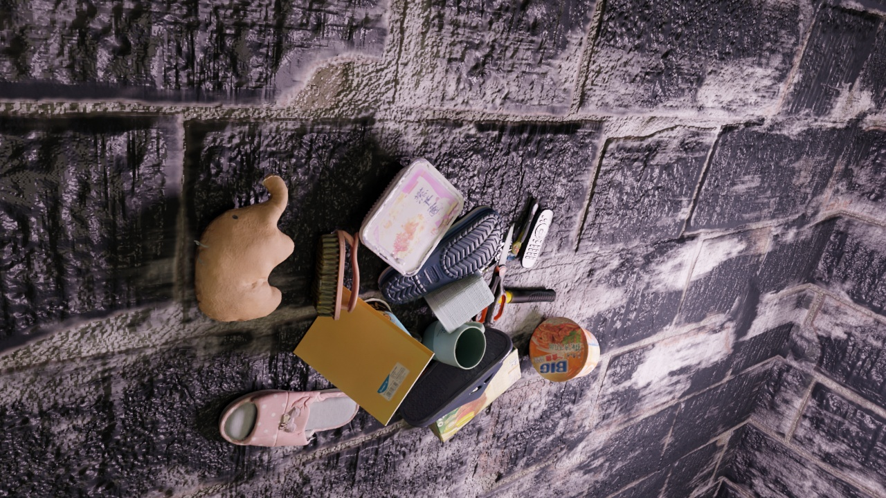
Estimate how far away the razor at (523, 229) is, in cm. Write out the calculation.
Edges: (537, 200), (510, 258)
Physical size parallel to the image plane: about 13.3 cm
Size in pixels = sqrt((537 - 510)^2 + (258 - 200)^2) = 64 px
Focal length: about 640 px
Distance = focal length * physical size / size in pixels = 640 * 13.3 / 64 = 133.0 cm
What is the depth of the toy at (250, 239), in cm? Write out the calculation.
Edges: (265, 178), (264, 317)
Physical size parallel to the image plane: about 20.1 cm
Size in pixels = sqrt((265 - 264)^2 + (317 - 178)^2) = 139 px
Distance = focal length * physical size / size in pixels = 640 * 20.1 / 139 = 92.5 cm
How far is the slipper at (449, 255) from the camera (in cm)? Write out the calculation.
Edges: (384, 298), (500, 219)
Physical size parallel to the image plane: about 25.4 cm
Size in pixels = sqrt((500 - 384)^2 + (298 - 219)^2) = 140 px
Distance = focal length * physical size / size in pixels = 640 * 25.4 / 140 = 116.1 cm
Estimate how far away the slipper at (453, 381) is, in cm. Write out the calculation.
Edges: (399, 414), (512, 342)
Physical size parallel to the image plane: about 27.5 cm
Size in pixels = sqrt((512 - 399)^2 + (414 - 342)^2) = 134 px
Distance = focal length * physical size / size in pixels = 640 * 27.5 / 134 = 131.3 cm
